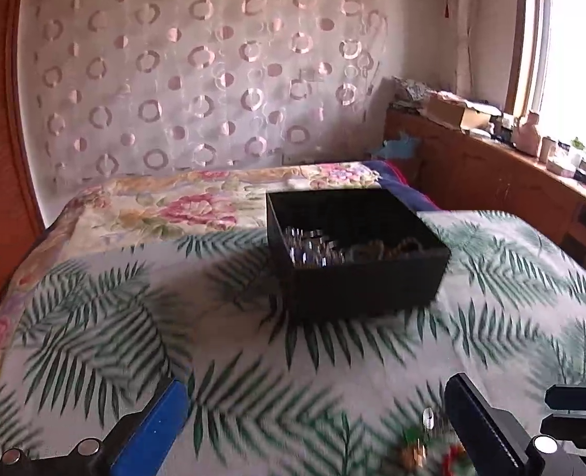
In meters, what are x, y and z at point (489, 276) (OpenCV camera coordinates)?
(0.210, 0.035, 0.294)

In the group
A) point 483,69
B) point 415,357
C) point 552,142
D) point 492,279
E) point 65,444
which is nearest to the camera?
point 65,444

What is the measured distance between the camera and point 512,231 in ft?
1.291

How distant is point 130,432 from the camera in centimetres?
6.8

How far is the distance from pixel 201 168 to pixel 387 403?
2.039m

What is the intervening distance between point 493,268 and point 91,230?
1.056m

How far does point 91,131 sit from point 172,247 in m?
1.888

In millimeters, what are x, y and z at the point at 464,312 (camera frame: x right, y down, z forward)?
(151, 62, 246)

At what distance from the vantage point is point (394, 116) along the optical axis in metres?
2.078

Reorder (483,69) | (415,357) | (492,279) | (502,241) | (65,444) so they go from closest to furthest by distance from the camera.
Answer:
1. (65,444)
2. (415,357)
3. (492,279)
4. (502,241)
5. (483,69)

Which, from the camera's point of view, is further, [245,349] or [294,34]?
[294,34]

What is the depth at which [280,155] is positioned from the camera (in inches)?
84.46

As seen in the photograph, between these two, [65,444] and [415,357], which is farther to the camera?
[415,357]

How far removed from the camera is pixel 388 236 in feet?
1.050

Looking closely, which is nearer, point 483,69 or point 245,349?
point 245,349

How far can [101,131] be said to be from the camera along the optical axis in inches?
66.02

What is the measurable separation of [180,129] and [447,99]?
1595 millimetres

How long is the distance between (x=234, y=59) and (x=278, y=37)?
0.997 feet

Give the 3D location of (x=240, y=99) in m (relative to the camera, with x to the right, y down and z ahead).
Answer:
(-0.339, -0.887, 1.873)

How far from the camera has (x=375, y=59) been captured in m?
1.919

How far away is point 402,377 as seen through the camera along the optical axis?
19.1 centimetres

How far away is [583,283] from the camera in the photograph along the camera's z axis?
284 millimetres

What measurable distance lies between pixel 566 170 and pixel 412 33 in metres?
1.495
